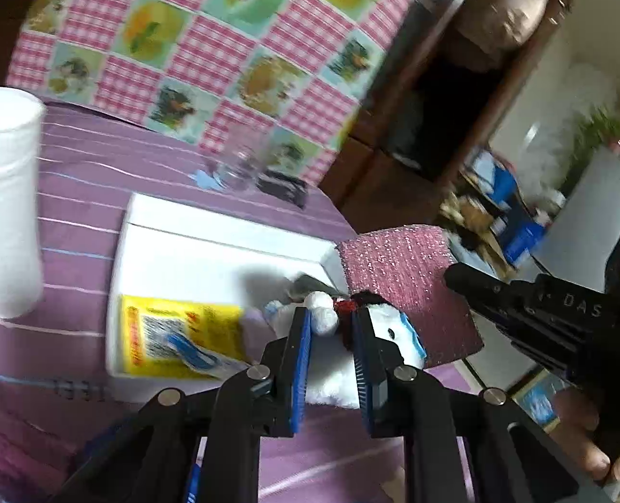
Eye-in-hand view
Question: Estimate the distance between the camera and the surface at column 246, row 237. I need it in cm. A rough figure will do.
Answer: about 34 cm

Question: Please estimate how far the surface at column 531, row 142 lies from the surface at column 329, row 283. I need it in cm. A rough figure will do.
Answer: about 188 cm

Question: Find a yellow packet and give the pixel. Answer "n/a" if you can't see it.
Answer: column 133, row 329

